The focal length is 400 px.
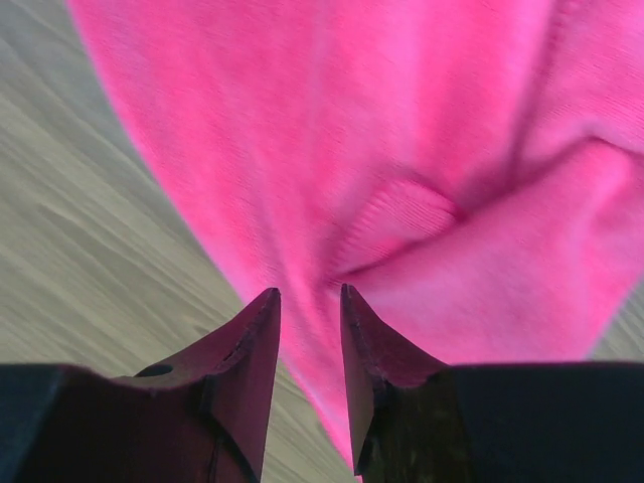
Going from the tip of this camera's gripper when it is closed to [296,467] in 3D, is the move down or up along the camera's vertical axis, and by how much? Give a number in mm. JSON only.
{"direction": "down", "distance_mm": 124}

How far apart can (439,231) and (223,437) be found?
13.6 cm

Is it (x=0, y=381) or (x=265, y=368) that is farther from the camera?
(x=265, y=368)

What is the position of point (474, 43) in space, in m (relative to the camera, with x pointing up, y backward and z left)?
(0.076, -0.148, -0.057)

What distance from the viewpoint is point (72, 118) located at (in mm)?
174

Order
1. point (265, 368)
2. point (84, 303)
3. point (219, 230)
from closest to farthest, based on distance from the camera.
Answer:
point (265, 368)
point (219, 230)
point (84, 303)

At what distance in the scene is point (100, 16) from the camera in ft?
0.51

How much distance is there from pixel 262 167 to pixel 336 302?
74mm

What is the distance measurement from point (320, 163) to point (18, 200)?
15.1 cm

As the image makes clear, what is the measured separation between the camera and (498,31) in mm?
146

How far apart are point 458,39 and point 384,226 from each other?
80mm

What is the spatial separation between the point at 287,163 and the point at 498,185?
0.297ft

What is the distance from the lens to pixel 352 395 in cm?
9.8

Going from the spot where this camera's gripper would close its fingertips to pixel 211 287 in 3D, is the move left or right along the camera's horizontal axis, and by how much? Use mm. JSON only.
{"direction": "left", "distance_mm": 52}

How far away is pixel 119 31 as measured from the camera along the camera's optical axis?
0.16 meters

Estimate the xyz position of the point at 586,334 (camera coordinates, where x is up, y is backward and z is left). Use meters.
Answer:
(-0.043, -0.189, -0.126)

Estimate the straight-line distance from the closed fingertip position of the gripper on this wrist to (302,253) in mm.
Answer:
44

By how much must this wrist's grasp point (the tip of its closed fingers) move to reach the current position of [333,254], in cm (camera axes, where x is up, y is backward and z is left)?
(1.5, -3.8, -1.0)

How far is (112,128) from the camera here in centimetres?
17.5

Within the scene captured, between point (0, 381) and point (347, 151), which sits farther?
point (347, 151)

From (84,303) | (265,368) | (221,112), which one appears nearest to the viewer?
(265,368)

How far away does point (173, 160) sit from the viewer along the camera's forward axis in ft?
0.58

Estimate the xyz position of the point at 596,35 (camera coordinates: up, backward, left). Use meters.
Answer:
(0.076, -0.144, -0.099)

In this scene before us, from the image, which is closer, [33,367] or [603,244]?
[33,367]

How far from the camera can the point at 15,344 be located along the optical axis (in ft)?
0.77

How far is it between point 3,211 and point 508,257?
9.63 inches

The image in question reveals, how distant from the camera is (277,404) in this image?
23.2 centimetres
